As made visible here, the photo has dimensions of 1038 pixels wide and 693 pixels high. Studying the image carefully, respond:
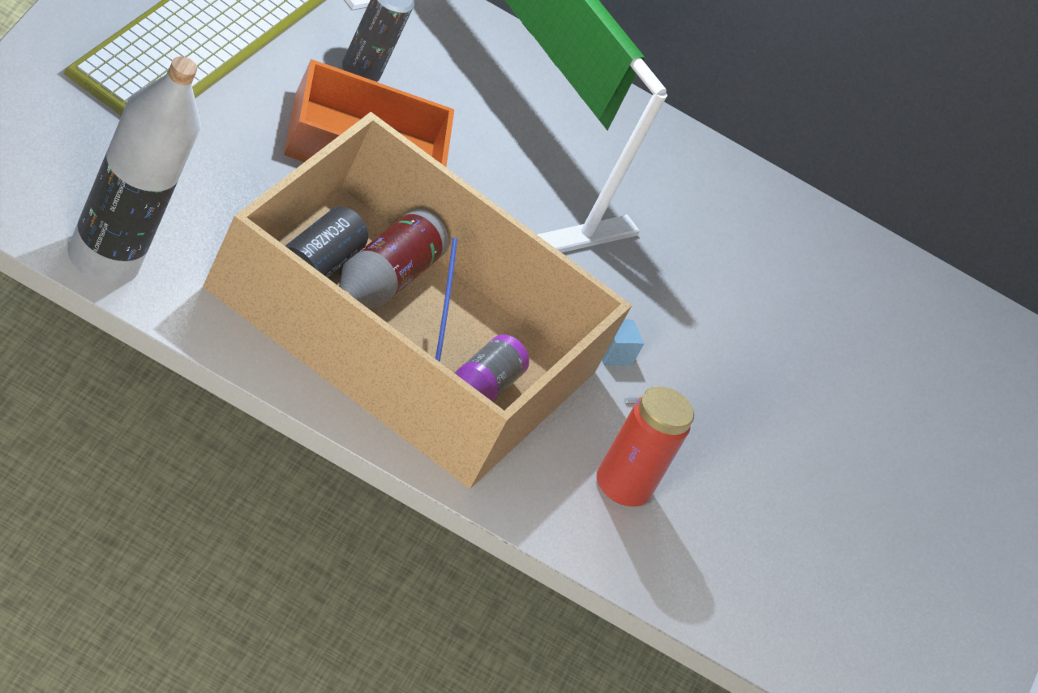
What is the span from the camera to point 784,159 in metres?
5.128

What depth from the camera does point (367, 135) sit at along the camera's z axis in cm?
471.5

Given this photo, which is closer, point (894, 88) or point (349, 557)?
point (894, 88)

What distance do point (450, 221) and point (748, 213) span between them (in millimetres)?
509

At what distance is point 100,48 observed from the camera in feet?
15.659

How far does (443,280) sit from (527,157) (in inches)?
11.74

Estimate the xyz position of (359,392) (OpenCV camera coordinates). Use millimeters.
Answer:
(-185, 53, 4512)

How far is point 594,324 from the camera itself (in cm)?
466.9

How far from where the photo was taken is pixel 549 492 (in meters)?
4.539

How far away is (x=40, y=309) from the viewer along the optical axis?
566.8cm

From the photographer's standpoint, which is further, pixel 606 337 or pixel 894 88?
pixel 894 88

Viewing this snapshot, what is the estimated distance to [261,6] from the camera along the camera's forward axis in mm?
4945

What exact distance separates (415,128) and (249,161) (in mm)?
249

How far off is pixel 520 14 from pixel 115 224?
0.693 meters

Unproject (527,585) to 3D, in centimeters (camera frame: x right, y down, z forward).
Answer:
(1.2, 34.8, 564.4)

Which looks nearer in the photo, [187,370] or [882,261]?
[187,370]

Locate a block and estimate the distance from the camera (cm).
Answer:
[624, 345], 471.5 cm

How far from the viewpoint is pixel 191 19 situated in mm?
4878
